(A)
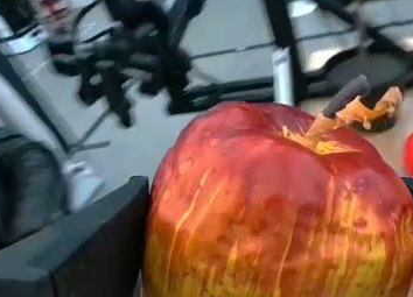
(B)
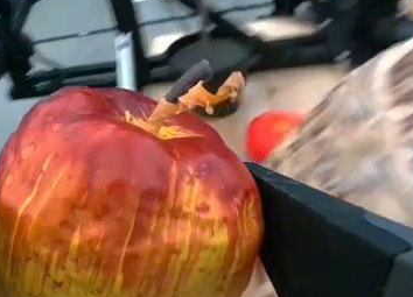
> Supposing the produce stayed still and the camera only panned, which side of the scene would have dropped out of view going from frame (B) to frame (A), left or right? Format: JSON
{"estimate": "right"}
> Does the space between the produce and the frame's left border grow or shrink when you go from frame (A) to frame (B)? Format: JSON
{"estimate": "shrink"}
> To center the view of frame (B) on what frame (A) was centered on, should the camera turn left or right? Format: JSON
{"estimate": "left"}
